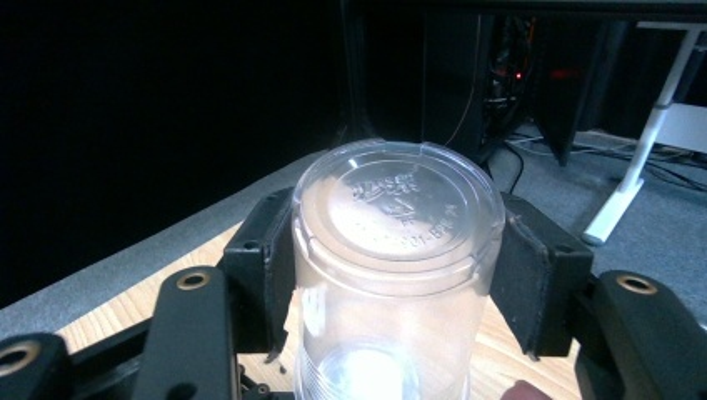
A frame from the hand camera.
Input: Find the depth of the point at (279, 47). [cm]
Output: around 130.2 cm
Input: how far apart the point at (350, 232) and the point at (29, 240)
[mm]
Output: around 1410 mm
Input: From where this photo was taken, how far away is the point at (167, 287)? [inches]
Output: around 2.6 in
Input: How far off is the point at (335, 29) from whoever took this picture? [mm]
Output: around 1333 mm
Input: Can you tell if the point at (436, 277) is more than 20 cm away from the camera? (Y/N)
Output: N
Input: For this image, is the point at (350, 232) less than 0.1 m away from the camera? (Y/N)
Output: Y
